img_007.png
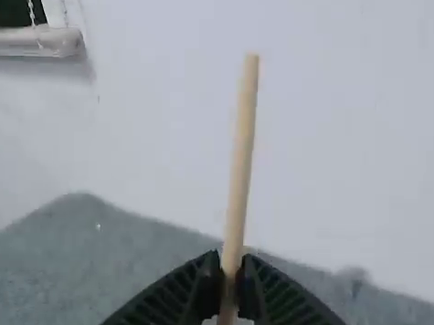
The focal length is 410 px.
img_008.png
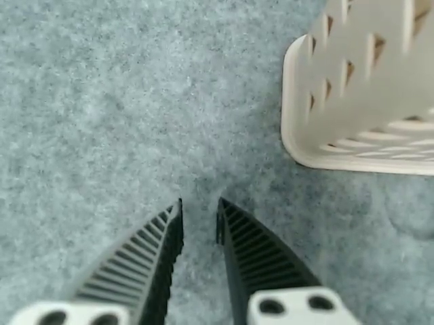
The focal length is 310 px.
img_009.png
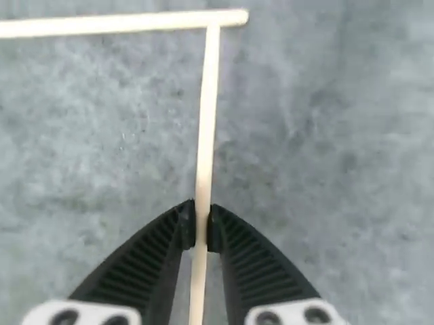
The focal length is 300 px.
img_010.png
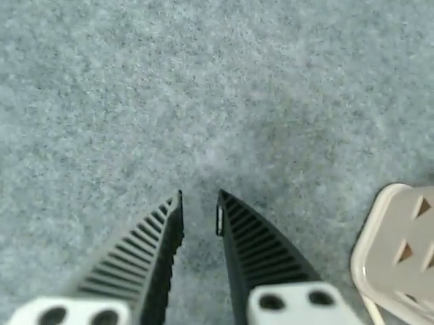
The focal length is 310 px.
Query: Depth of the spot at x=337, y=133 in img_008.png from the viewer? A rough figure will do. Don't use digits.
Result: ten centimetres
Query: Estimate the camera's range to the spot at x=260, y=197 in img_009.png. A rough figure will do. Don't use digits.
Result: fifteen centimetres
